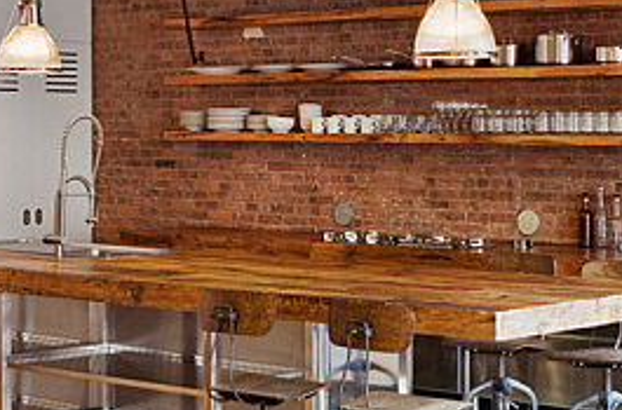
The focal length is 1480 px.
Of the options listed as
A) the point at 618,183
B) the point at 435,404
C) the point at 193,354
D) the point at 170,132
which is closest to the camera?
the point at 435,404

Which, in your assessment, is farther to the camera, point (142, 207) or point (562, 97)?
point (142, 207)

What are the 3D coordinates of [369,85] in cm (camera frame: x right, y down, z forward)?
(37, -75, 926)

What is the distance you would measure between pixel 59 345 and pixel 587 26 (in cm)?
340

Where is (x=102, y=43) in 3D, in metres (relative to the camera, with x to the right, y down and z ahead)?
(-1.52, -1.18, 10.69)

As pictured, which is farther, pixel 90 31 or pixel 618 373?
pixel 90 31

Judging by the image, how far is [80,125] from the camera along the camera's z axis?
35.3 feet

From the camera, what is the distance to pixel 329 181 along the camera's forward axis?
9439mm

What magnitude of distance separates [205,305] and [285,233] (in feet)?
13.5

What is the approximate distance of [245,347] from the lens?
6.46 metres

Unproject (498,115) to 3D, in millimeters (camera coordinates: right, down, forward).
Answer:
(1061, -505, 8346)

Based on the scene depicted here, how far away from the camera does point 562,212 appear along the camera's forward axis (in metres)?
8.34

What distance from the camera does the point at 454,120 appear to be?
8.53 m

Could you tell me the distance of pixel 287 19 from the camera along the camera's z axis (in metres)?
9.45

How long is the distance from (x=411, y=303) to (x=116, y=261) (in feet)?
7.03

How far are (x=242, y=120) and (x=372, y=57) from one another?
3.37 feet

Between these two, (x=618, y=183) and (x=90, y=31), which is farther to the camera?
(x=90, y=31)

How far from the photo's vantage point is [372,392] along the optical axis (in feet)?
18.8

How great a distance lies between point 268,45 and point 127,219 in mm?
1737

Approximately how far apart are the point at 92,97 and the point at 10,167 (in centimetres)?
99

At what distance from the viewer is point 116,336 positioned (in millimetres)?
6988

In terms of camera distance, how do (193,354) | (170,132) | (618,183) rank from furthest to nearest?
(170,132)
(618,183)
(193,354)

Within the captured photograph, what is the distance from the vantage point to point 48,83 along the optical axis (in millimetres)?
10365
